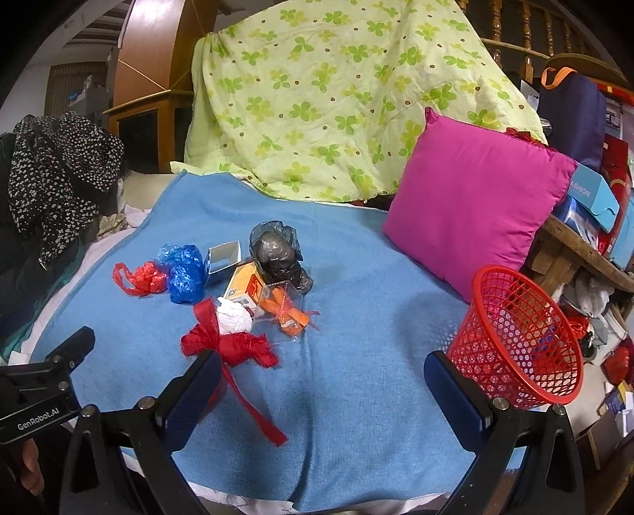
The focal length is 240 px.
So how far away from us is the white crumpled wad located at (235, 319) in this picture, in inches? 11.6 inches
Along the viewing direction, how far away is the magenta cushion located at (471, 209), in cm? 37.3 centimeters
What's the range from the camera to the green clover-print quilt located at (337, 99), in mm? 829 millimeters
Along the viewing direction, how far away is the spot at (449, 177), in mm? 407 millimeters
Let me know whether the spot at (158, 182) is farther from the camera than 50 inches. No
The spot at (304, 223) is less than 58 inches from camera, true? Yes
